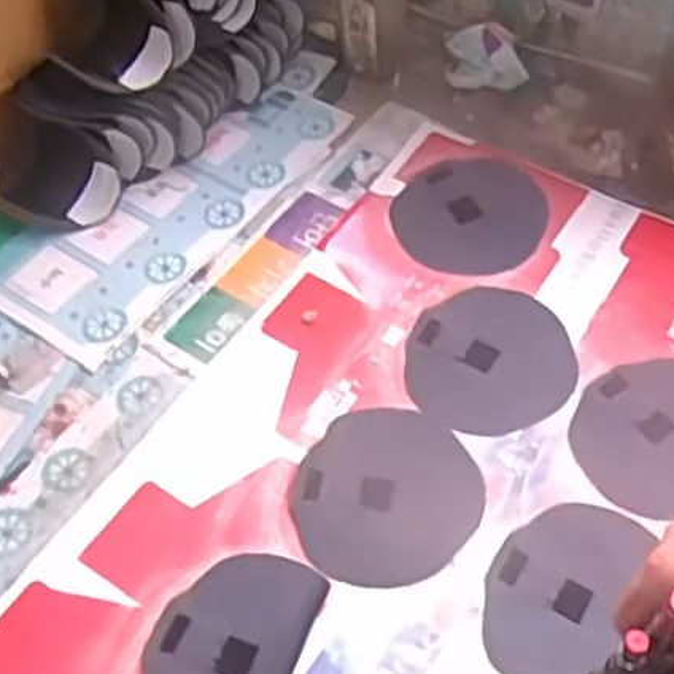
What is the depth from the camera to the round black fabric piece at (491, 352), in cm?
84.3
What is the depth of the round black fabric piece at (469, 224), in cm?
94.9
